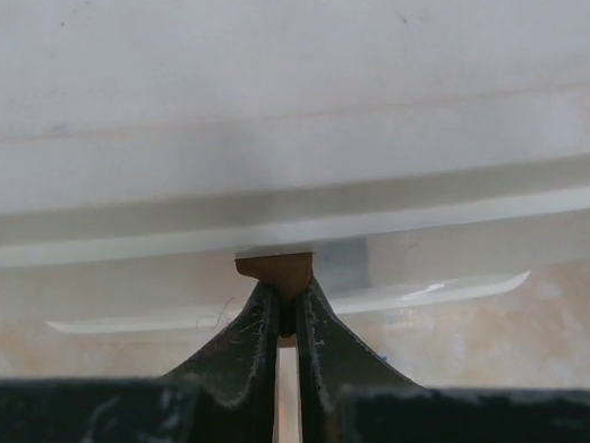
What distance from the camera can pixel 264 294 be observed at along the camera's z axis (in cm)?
12.1

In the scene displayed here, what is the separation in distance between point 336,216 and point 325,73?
3.8 cm

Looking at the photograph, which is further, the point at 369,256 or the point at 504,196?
the point at 369,256

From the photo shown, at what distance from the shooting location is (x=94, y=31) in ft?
0.407

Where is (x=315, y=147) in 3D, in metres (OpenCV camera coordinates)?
(0.004, -0.014, 0.095)

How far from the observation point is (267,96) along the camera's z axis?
0.118m

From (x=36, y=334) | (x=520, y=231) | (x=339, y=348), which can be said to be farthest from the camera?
(x=36, y=334)

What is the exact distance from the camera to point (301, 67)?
0.392 ft

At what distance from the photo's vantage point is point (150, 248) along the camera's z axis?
0.106 m

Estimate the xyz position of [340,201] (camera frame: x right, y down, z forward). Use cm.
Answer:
(0.9, -0.4, 9.9)

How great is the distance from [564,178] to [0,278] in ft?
0.422

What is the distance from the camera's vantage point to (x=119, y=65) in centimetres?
12.2

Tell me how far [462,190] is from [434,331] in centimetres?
25.1

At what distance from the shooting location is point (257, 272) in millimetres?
121

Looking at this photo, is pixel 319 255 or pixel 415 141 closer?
pixel 415 141

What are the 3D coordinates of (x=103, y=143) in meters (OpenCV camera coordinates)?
(-0.038, -0.016, 0.098)

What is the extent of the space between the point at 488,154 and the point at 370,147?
23 millimetres

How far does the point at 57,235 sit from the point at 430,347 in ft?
0.902

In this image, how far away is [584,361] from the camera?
319mm

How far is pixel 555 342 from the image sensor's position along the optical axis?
1.062 feet

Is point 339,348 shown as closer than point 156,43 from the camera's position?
Yes

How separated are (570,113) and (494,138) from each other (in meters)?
0.016

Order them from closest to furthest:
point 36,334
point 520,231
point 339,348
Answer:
point 339,348, point 520,231, point 36,334
